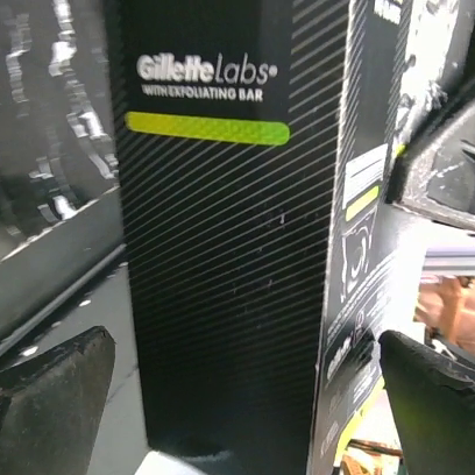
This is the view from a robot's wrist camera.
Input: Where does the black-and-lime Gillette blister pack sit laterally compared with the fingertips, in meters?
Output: 0.004 m to the right.
